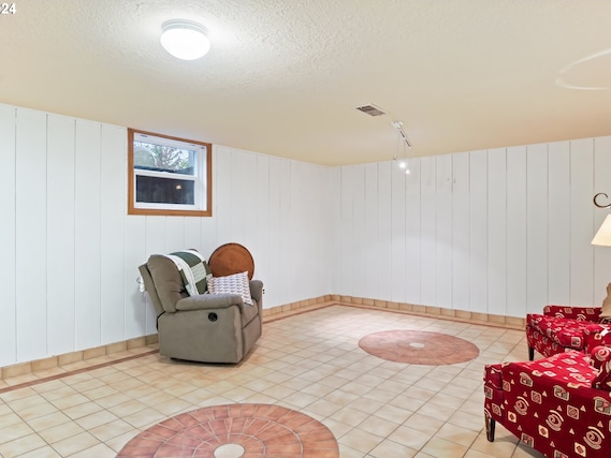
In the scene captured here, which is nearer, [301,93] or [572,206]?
[301,93]

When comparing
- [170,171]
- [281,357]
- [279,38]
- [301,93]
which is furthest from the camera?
[170,171]

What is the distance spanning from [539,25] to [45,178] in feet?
12.9

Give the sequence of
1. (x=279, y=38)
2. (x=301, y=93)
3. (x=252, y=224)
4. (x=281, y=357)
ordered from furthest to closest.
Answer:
(x=252, y=224) > (x=281, y=357) > (x=301, y=93) > (x=279, y=38)

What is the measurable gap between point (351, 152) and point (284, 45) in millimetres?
3362

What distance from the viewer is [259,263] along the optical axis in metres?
5.63

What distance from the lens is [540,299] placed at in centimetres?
492

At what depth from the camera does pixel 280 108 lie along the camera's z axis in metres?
3.45

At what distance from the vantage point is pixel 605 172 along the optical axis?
4.51m

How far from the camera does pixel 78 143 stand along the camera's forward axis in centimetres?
380

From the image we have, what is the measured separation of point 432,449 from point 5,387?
3241mm

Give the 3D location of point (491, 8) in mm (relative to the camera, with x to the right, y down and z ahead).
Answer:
(872, -1037, 1831)

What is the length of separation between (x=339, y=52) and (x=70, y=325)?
3.42m

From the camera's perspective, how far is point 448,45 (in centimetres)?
221

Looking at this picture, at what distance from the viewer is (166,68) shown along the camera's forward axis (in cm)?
256

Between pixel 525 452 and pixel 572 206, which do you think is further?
pixel 572 206

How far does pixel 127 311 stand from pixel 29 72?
243 centimetres

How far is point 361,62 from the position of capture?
2.46 meters

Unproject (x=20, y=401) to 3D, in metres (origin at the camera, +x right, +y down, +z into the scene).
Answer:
(-2.09, 1.27, 2.92)

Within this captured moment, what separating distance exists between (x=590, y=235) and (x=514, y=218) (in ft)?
2.73

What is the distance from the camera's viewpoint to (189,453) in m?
2.24

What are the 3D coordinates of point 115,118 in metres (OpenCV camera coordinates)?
(-1.81, -1.06, 3.78)

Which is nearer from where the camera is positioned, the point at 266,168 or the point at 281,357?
the point at 281,357
